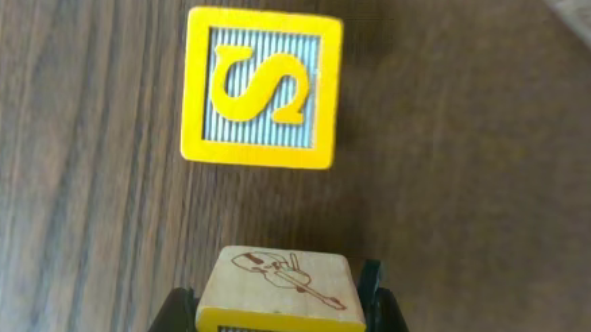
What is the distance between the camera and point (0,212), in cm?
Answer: 11.0 cm
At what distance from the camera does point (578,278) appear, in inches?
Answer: 5.2 in
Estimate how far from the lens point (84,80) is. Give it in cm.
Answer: 11.0 cm
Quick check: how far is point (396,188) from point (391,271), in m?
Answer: 0.023 m
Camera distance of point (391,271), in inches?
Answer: 4.9 in
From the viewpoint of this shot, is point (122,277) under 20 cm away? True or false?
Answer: true
